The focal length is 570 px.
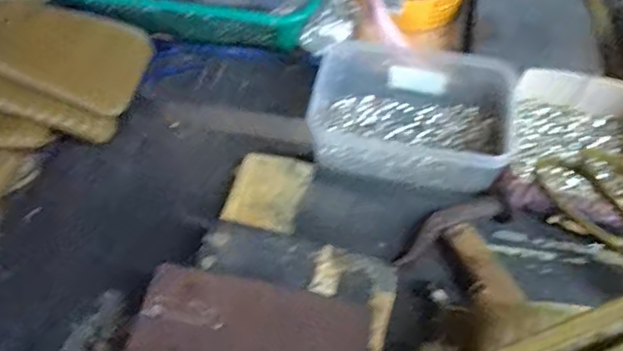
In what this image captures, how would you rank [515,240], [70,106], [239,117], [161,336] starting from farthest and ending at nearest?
[239,117], [70,106], [515,240], [161,336]

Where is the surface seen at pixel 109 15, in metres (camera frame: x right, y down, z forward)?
(-0.240, -0.190, 0.671)

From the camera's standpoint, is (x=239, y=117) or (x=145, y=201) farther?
(x=239, y=117)

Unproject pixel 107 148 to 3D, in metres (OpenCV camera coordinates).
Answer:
(-0.222, -0.030, 0.614)

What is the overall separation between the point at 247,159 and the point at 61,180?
19.6 centimetres

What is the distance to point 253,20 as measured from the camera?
682 mm

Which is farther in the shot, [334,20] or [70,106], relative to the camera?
[334,20]

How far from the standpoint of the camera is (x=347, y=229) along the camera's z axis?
0.533m

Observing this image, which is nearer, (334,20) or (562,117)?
(562,117)

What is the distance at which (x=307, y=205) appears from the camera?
548mm

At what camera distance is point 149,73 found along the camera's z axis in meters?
0.665

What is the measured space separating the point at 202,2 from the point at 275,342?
0.432m

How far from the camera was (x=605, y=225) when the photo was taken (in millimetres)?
518

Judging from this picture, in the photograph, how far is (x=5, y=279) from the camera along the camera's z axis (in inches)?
21.59

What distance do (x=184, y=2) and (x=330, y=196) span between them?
0.311 metres

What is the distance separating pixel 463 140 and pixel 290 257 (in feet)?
0.785

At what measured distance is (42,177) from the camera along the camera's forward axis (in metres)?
0.592

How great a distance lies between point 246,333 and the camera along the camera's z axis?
435 mm

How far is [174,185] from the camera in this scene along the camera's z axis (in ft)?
1.929

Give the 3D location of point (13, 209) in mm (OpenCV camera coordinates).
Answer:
(-303, 34, 573)

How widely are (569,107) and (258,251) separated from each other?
1.205ft

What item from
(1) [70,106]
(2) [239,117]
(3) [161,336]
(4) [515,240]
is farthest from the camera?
(2) [239,117]

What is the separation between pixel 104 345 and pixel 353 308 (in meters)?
0.232
